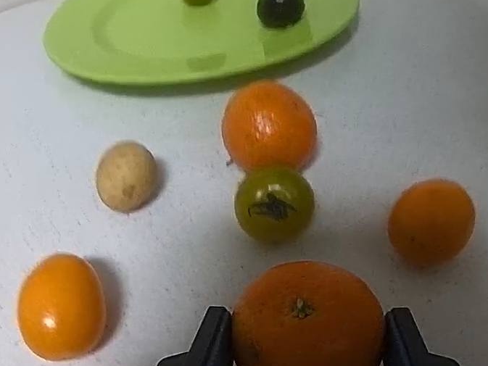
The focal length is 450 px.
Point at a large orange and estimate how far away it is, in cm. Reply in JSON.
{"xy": [308, 333], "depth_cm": 9.5}
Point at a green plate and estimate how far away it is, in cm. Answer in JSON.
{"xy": [139, 36], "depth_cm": 26.5}
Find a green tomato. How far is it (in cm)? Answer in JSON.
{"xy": [275, 203], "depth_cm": 15.4}
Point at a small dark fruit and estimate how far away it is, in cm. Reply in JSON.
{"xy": [280, 5], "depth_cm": 25.2}
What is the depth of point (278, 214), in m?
0.154
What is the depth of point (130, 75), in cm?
21.0
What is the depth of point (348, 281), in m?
0.109
